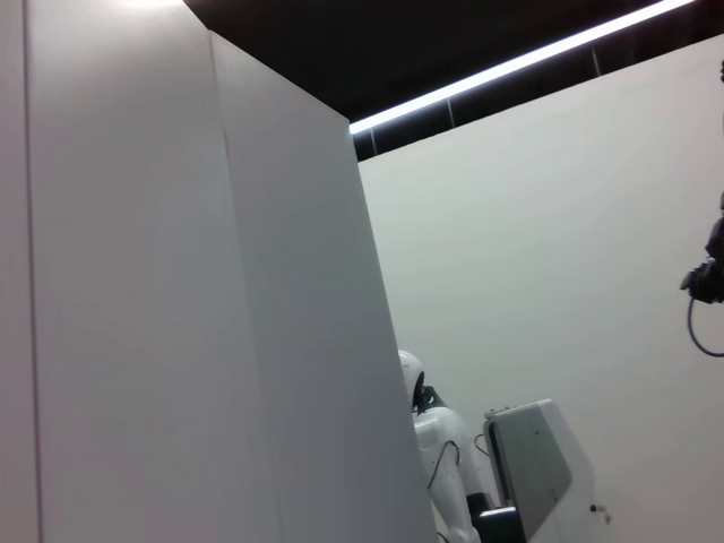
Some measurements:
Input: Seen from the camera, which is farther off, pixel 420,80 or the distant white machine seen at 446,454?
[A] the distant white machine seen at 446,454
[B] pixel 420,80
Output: B
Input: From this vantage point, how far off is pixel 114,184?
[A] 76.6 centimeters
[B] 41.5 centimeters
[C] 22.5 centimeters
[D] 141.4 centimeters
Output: A
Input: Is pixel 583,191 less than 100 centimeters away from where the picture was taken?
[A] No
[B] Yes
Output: A
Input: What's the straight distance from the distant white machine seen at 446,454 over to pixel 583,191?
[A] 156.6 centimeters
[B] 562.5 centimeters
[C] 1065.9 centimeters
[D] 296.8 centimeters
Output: A
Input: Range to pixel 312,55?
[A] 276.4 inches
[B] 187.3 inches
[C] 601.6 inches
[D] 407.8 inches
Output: B
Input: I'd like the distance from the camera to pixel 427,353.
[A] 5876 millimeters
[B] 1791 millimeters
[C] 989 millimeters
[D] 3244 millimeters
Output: D
